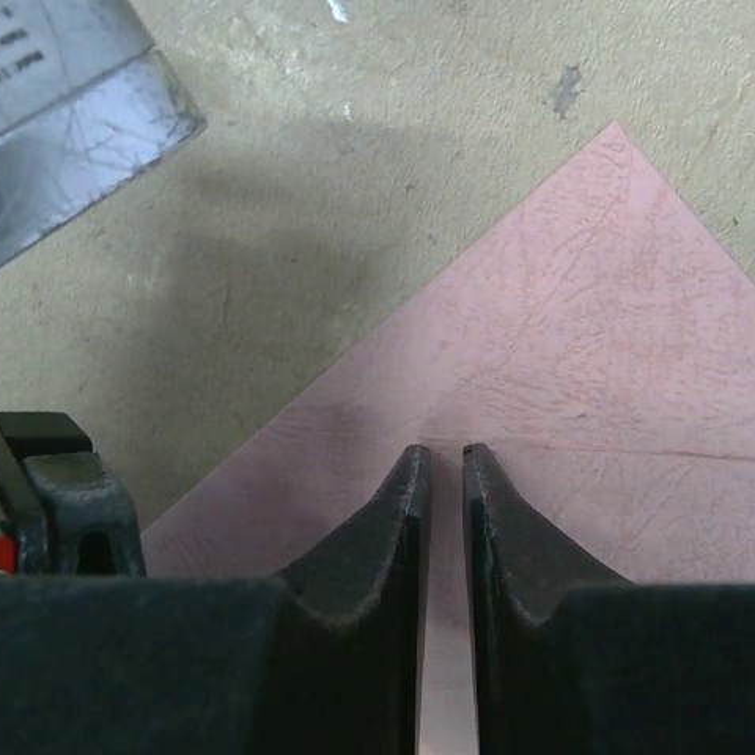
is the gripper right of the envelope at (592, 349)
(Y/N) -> N
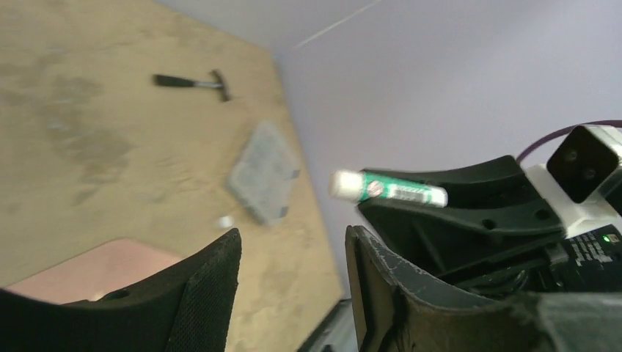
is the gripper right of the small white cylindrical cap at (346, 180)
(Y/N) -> N
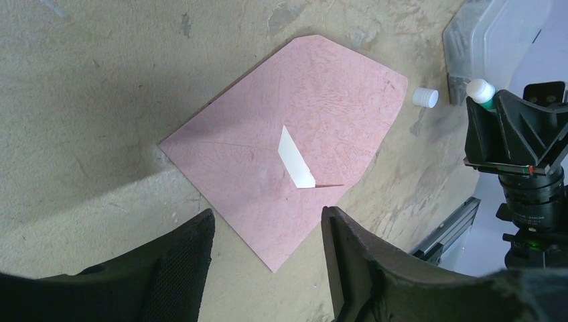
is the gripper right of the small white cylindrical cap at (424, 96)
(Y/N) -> N
